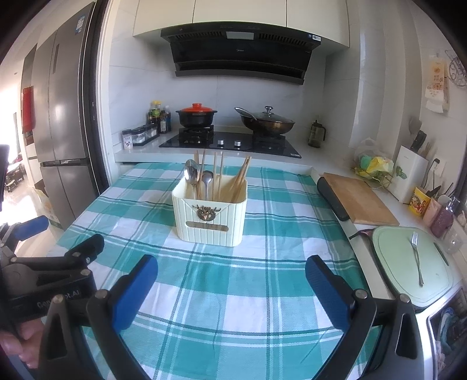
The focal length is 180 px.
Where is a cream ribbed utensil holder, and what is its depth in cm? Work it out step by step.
Location: (211, 218)
Edges: (174, 211), (245, 213)
Size in pixels = sqrt((245 - 174)**2 + (213 - 211)**2) = 71 px
Actual size ~ 15.5 cm
Distance = focal length * actual size / size in pixels = 180 * 15.5 / 71 = 39.3 cm
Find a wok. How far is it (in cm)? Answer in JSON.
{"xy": [266, 121], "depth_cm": 84.3}
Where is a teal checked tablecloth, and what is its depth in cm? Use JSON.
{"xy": [263, 234], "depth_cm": 46.0}
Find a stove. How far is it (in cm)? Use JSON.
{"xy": [231, 143], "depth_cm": 95.6}
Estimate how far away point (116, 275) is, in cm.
31.2
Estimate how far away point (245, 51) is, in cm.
81.0
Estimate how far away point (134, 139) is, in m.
0.882
